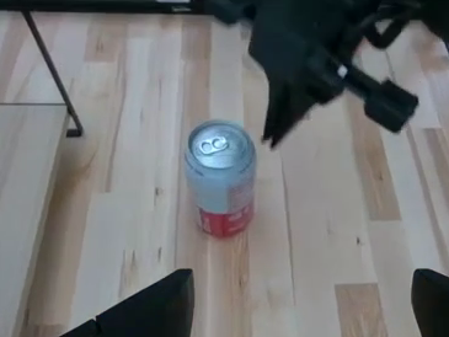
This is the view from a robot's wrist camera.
How wide is the can at (220,146), for grasping purposes, in inches?
Approximately 2.3 in.
what is distance of the can at (220,146) to the camera
I need it in inches.
12.9 in.
